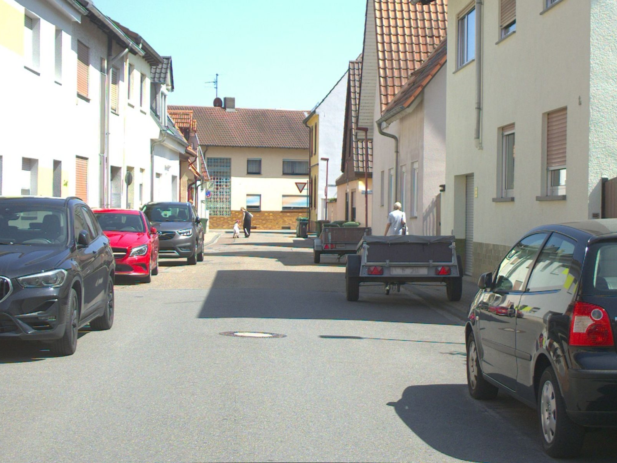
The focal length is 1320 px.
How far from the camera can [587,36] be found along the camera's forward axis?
18.1 meters

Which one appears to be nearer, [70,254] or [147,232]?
[70,254]

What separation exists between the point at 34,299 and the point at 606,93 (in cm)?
838

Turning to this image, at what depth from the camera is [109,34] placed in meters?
35.7

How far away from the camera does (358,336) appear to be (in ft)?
51.2

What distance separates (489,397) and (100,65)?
83.8ft

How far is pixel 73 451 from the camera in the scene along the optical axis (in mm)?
8177

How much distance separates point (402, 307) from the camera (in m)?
20.4

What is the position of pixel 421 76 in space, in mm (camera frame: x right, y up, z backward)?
(3135, 4260, -36715)

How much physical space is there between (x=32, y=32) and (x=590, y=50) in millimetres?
11951

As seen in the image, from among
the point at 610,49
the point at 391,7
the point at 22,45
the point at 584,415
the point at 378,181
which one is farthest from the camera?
the point at 378,181

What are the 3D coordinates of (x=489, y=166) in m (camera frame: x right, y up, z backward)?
(3.53, 1.24, -25.75)

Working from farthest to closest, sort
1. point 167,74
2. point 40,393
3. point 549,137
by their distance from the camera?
point 167,74, point 549,137, point 40,393

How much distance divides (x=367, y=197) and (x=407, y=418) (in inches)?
1761

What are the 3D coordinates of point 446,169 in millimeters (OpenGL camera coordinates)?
(3501, 1569, -33564)

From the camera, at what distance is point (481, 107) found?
26819 mm

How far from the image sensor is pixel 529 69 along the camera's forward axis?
22.0 m

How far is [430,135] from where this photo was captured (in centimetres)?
3458

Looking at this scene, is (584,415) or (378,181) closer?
(584,415)

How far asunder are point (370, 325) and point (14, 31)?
34.4ft

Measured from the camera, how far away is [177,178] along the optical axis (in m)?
52.6

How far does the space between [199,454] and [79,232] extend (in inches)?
259

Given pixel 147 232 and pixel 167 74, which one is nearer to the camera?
pixel 147 232
